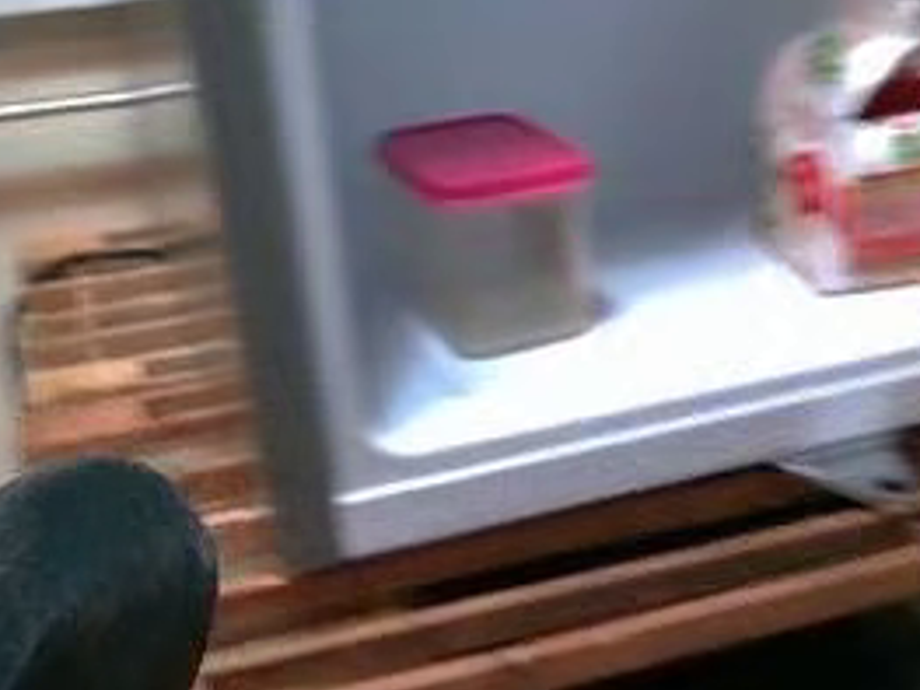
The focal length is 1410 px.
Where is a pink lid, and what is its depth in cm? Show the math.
Location: (487, 159)
Edges: (387, 167), (586, 153)
Apparent span = √((586 - 387)² + (167 - 153)²) = 199 px
Real span ≈ 7.1 cm
Depth = focal length · real span / apparent span = 1410 · 7.1 / 199 = 50.3 cm
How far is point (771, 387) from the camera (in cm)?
48.2
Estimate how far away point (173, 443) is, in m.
0.551
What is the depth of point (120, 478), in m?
0.095
